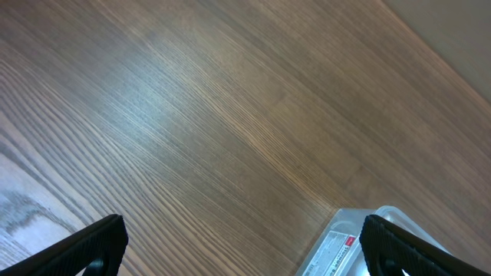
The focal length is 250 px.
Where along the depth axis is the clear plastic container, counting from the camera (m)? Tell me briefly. About 0.289 m from the camera.
